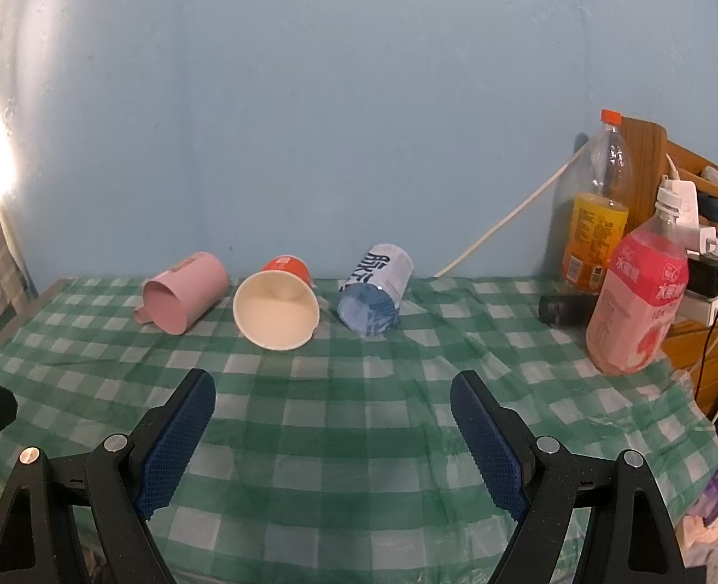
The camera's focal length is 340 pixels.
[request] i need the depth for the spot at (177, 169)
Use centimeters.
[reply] around 40.8 cm
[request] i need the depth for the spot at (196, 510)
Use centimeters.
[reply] around 18.4 cm
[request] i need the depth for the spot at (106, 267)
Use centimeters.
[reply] around 48.2 cm
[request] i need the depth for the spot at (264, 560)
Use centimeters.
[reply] around 15.9 cm
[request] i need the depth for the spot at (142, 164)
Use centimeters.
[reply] around 40.1 cm
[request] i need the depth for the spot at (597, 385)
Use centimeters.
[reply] around 28.0 cm
